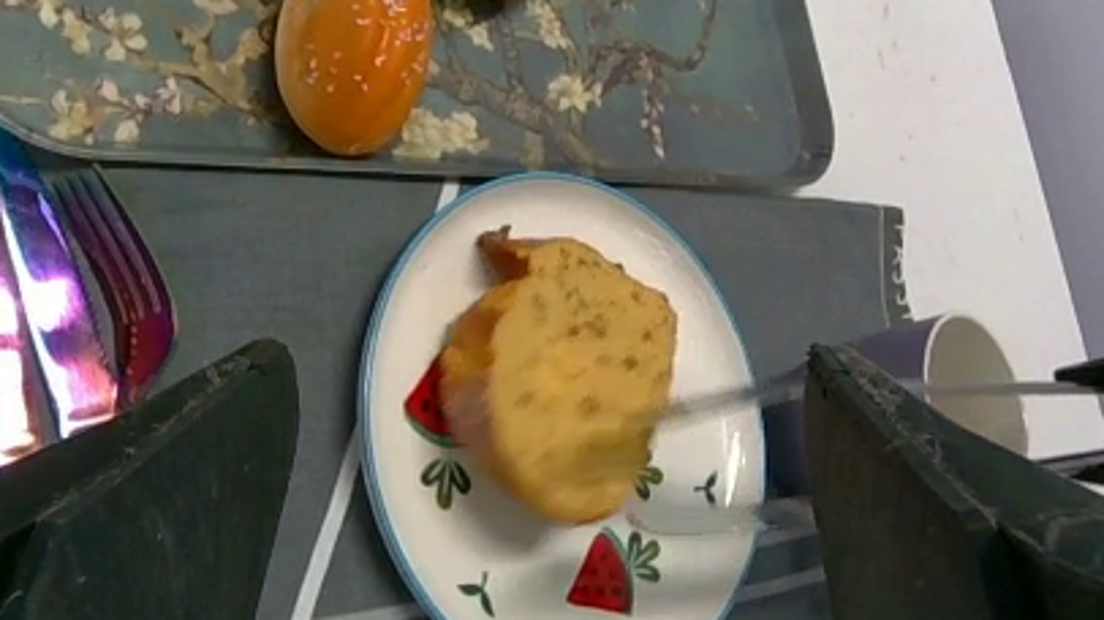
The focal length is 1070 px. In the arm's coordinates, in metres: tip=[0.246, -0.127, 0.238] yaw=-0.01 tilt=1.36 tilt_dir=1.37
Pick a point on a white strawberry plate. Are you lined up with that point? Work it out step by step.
White strawberry plate: at (550, 613)
Where the gripper would land if lowered straight down: (51, 532)
Error right in the image ≈ 0.180 m
Error up in the image ≈ -0.011 m
Image right, in the arm's axes = (cos(yaw), sin(yaw)) = (cos(-0.01), sin(-0.01)) = (1.000, -0.010)
Image up, in the arm's axes = (-sin(yaw), cos(yaw)) = (0.010, 1.000)
Move = error right · image right + error up · image up = 0.180 · (1.000, -0.010) + (-0.011) · (0.010, 1.000) = (0.180, -0.013) m
Target = tip + move = (0.246, -0.127) + (0.180, -0.013) = (0.426, -0.140) m
Length of the move = √(0.180² + (-0.013)²) = 0.180 m
Lined up (within 0.02 m)? 0.180 ≥ 0.02, so no
